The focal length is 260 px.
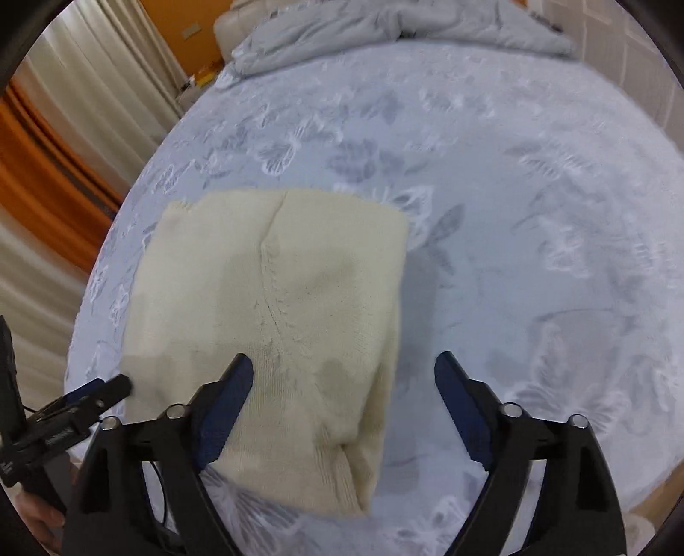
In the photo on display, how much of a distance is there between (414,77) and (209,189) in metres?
0.47

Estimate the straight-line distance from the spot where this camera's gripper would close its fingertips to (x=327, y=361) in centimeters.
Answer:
1.8

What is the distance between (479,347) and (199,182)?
497 millimetres

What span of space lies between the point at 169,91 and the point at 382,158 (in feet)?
6.63

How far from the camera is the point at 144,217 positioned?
16.84 inches

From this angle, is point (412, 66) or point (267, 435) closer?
point (267, 435)

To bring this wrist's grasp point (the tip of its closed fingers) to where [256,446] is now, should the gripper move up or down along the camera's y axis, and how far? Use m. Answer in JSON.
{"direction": "down", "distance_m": 0.054}

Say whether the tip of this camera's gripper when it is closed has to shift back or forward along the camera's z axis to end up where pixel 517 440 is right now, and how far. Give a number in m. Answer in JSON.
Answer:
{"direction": "back", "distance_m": 0.076}

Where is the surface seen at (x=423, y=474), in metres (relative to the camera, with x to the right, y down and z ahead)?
(0.060, 0.141, 0.155)

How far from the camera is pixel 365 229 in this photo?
18.0 cm

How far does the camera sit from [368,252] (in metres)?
0.17

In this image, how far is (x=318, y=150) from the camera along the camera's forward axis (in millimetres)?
353

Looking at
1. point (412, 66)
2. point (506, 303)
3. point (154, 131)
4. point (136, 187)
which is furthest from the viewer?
point (154, 131)

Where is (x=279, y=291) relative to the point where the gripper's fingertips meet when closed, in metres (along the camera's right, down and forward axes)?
(-0.044, -0.033, 0.044)

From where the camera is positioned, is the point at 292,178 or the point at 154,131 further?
the point at 154,131

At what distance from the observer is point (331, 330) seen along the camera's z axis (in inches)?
5.93

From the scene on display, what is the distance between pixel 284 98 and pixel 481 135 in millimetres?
460

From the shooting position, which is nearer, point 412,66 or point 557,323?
point 557,323

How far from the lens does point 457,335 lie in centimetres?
19.7

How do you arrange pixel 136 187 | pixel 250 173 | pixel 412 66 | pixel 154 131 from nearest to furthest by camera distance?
pixel 250 173
pixel 412 66
pixel 136 187
pixel 154 131

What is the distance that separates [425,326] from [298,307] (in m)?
0.11

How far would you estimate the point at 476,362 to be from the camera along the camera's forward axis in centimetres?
18.3

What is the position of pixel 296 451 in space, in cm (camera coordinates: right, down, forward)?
(-2.5, 8.9, 12.1)

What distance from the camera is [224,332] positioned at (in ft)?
0.54

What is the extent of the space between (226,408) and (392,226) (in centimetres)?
14.8

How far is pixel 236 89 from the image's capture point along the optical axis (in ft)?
2.27

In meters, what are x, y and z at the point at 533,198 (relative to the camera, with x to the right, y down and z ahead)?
(0.214, -0.099, 0.230)
